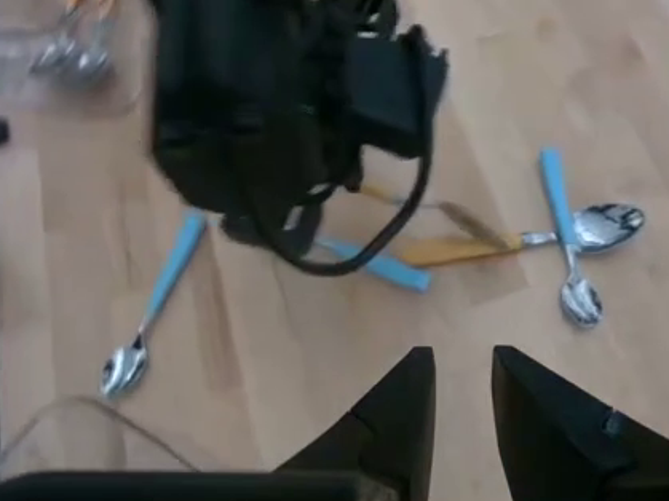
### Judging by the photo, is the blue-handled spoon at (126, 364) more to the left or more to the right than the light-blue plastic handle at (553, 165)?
Left.

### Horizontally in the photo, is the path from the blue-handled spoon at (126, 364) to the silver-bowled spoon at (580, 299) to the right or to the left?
Right.

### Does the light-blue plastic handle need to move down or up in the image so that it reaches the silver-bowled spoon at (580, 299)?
Down.

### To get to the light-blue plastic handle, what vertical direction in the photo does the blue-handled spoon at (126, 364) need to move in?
Up.

